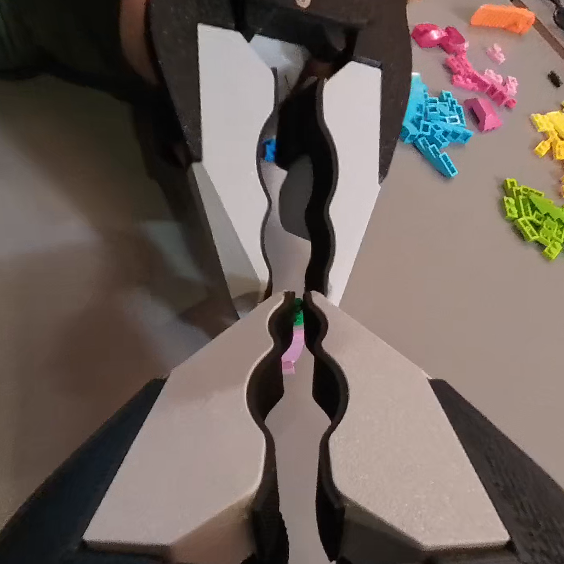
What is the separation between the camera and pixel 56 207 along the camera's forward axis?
0.195m

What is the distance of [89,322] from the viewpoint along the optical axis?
172mm

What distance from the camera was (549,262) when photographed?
0.899 ft

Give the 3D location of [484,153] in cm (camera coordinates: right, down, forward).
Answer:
(14.2, -8.7, 31.7)

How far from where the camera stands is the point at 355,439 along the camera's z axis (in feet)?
0.256

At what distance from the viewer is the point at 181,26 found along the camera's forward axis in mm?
144

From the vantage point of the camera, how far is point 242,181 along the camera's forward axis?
0.494ft

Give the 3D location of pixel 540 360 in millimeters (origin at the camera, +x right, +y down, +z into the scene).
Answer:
(139, 44, 228)

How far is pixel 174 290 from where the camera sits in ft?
0.622

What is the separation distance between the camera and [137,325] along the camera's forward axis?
176 mm

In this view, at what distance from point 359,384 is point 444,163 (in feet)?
0.756

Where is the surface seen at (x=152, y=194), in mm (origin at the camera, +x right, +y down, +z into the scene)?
(-60, -38, 214)

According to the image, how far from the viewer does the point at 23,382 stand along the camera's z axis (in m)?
0.153
